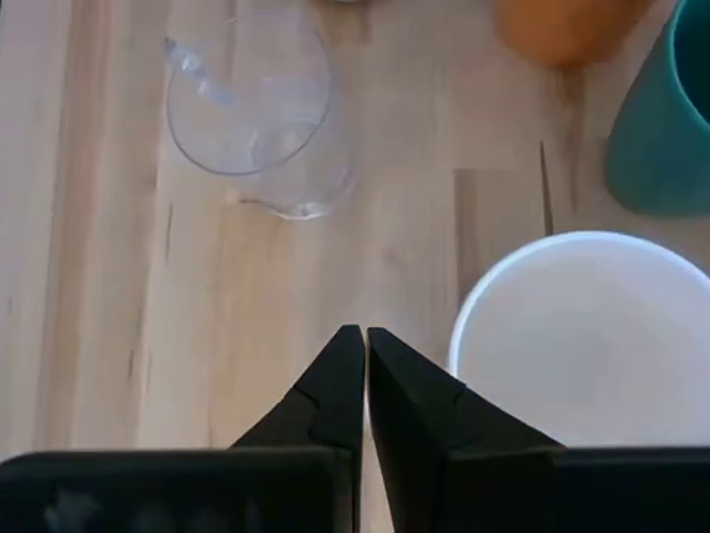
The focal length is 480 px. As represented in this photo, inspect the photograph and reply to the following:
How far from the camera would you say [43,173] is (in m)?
0.308

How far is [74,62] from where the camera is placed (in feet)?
1.044

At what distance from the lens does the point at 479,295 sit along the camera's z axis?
0.518 feet

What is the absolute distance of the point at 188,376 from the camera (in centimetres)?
27.0

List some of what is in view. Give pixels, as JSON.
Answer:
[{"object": "white mug", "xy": [605, 341]}]

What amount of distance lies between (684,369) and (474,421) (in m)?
0.122

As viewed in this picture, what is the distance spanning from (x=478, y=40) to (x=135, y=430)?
0.961 ft

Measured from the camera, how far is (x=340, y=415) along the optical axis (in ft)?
0.219

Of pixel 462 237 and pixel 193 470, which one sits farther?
pixel 462 237

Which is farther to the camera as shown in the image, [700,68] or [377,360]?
[700,68]

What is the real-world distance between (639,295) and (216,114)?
0.245 metres

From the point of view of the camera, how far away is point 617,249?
0.154m

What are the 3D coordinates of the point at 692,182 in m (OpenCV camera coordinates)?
(0.117, -0.029, 0.173)

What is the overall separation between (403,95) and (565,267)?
0.515 feet

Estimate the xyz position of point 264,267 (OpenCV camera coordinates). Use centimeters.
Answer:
(-5.2, 0.0, 27.2)

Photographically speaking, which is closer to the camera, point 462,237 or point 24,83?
point 462,237

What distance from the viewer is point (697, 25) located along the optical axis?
7.09 inches

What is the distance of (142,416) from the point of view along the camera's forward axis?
271 millimetres
